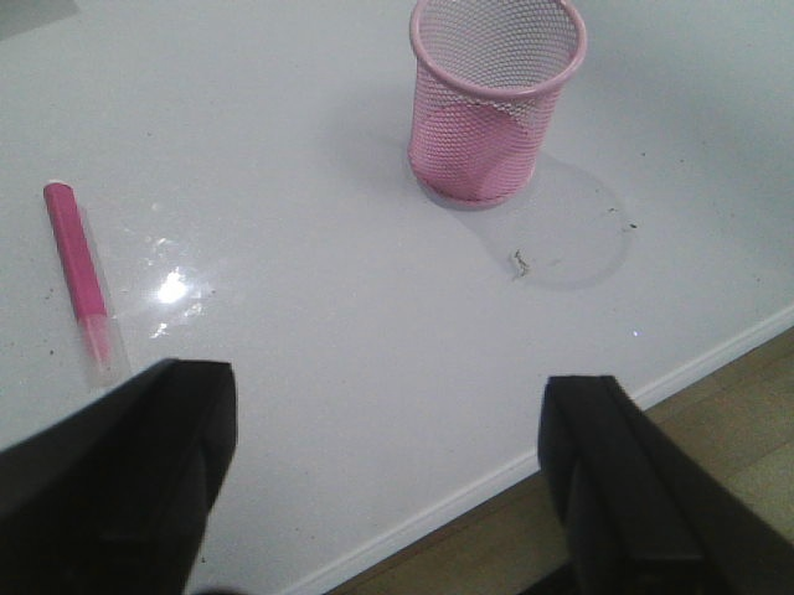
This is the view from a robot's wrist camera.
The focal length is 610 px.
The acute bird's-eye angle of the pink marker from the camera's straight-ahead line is 28 degrees.
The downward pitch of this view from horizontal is 65 degrees.
